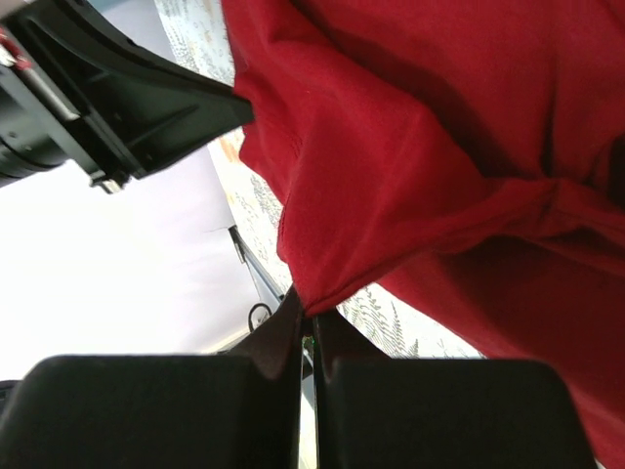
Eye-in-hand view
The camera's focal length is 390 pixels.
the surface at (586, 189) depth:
3.4 inches
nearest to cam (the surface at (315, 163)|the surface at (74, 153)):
The surface at (315, 163)
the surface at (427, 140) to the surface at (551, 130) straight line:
1.2 inches
